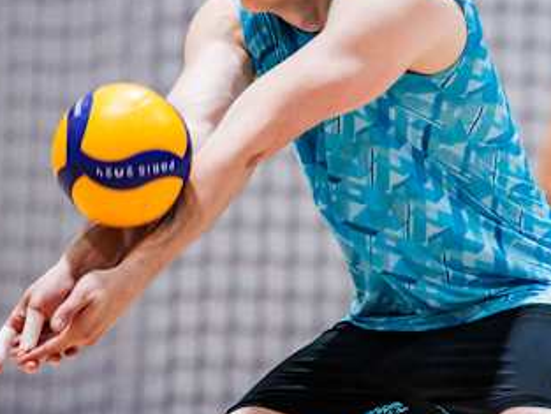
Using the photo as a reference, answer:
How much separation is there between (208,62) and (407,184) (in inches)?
19.8

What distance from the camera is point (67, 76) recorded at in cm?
1852

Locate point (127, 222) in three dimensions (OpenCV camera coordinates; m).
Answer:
(-0.27, 0.03, 6.41)

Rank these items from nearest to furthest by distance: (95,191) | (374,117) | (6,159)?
1. (95,191)
2. (374,117)
3. (6,159)

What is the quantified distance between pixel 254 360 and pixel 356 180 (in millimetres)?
10959

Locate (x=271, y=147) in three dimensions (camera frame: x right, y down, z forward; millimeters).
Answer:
(-7, -112, 6536)

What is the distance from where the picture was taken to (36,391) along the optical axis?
721 inches

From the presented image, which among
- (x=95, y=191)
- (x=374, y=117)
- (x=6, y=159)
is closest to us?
(x=95, y=191)

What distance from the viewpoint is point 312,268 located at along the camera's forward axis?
18.7 metres

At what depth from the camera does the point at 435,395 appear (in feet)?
24.6

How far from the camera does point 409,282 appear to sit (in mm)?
7695

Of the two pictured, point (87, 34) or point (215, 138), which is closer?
point (215, 138)

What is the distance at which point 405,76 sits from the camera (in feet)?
24.6

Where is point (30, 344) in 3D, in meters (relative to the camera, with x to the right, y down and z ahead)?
(-0.42, 0.24, 6.09)

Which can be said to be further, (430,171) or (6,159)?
(6,159)

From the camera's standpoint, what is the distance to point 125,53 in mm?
18504

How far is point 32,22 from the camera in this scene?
1854cm

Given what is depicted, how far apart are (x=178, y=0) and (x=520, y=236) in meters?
11.0

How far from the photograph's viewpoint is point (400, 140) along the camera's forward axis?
24.8ft

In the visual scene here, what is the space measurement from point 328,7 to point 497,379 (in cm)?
89

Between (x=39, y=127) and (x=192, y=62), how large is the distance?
11.0 m

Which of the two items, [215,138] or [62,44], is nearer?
[215,138]

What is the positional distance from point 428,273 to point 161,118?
1.35m
